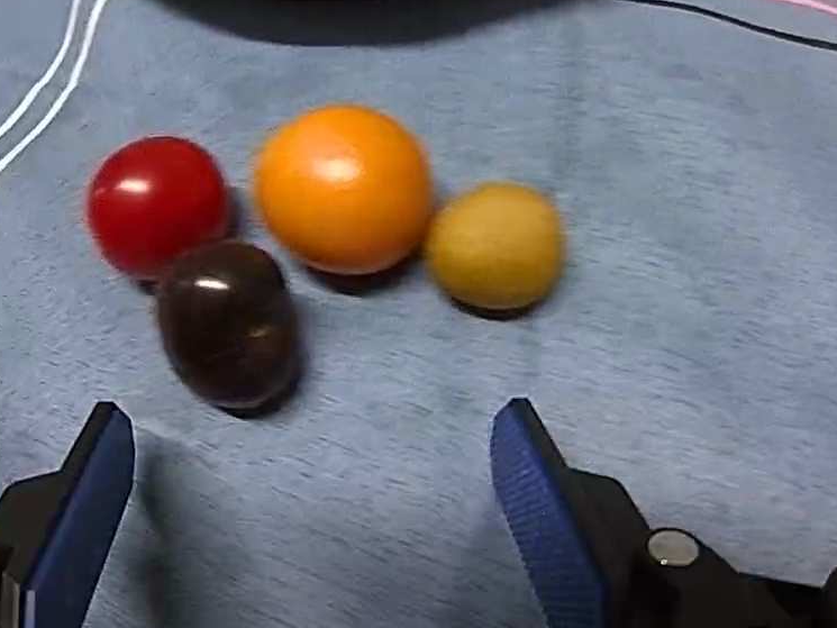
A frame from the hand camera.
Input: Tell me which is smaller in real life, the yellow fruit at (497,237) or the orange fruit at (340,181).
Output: yellow fruit
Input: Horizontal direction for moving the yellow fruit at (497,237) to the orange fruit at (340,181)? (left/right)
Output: left
